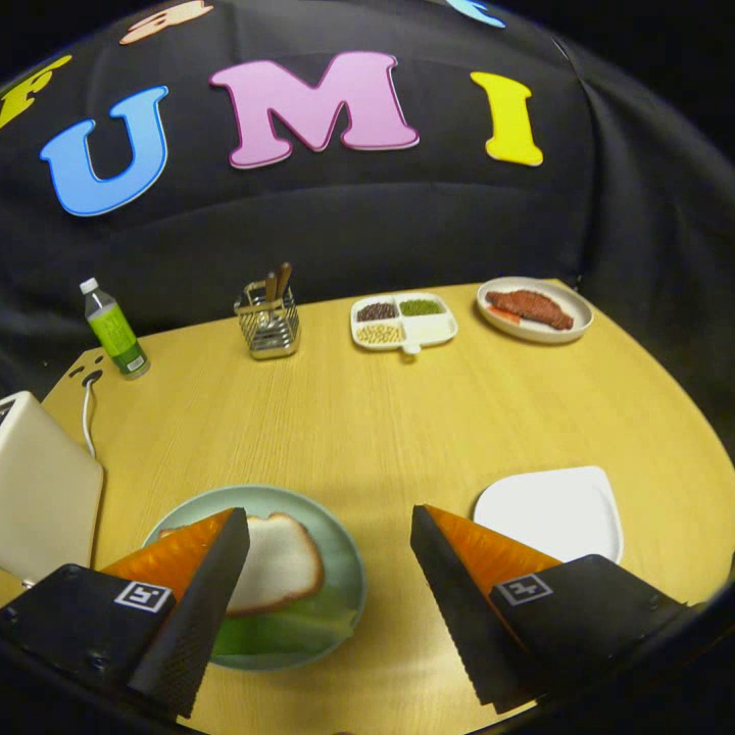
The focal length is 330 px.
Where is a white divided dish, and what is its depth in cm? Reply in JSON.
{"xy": [425, 330], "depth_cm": 46.1}
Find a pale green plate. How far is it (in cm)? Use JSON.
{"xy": [261, 498], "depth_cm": 27.8}
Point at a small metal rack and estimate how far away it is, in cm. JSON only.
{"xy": [270, 320], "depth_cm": 45.9}
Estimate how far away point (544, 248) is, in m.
0.614
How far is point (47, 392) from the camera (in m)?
0.739
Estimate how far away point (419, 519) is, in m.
0.136
